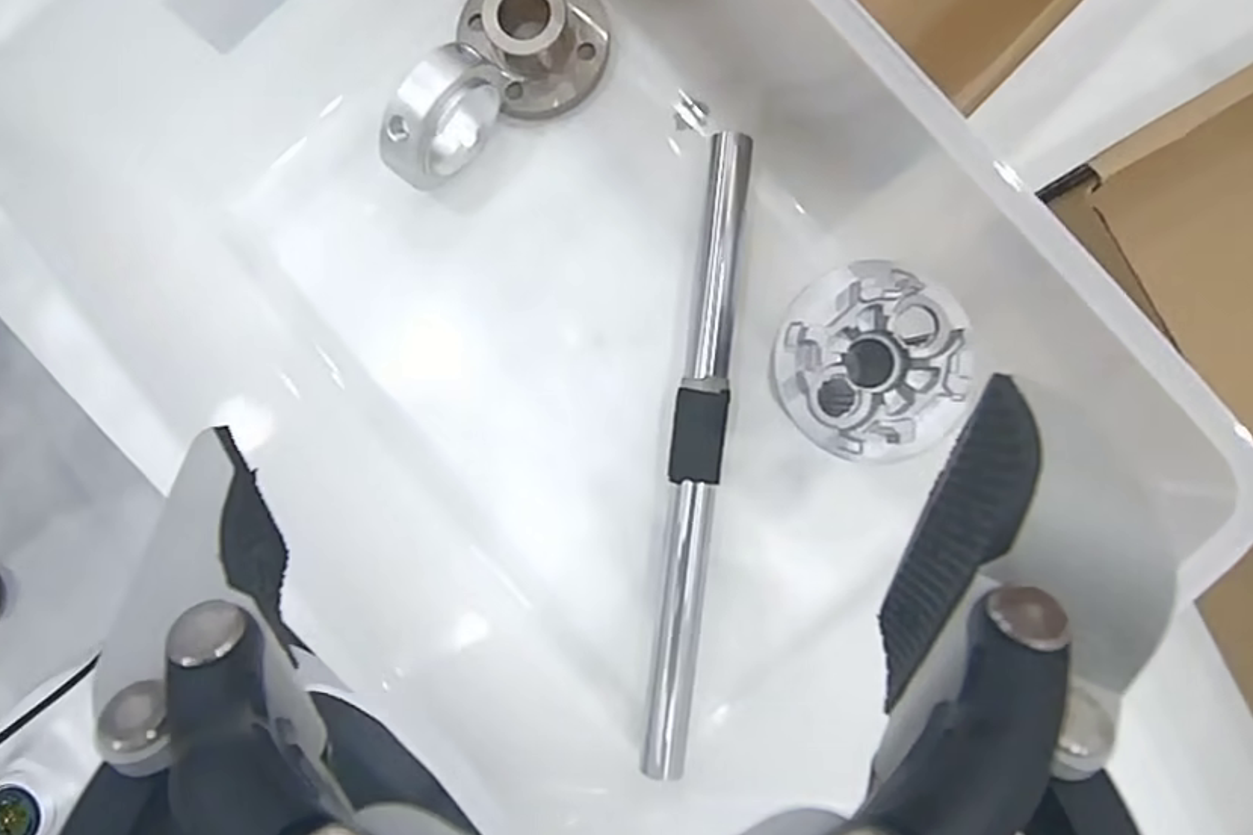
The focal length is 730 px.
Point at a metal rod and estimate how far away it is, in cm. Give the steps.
Position in the image: (696, 450)
Edges: (657, 778), (733, 133)
Size in pixels = sqrt((733 - 657)^2 + (778 - 133)^2) = 649 px
True size ≈ 21.7 cm
Depth = focal length * true size / size in pixels = 730 * 21.7 / 649 = 24.4 cm
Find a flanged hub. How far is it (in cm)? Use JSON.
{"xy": [534, 32], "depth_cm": 24.8}
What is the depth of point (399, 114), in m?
0.24
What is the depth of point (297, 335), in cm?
25.3
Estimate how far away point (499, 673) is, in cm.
24.4
